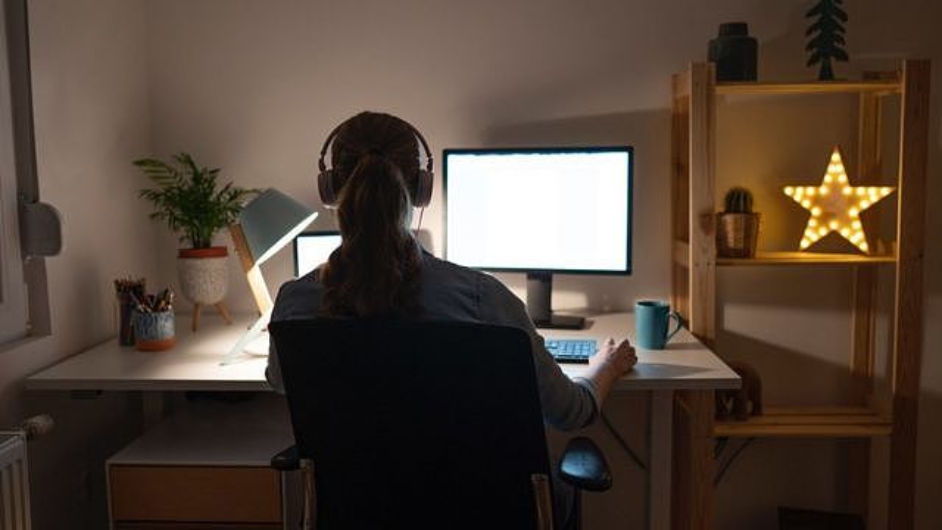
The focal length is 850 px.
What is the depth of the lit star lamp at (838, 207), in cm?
223.2
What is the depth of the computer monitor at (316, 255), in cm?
239.6
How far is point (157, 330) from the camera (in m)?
2.105
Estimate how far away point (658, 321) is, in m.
2.043
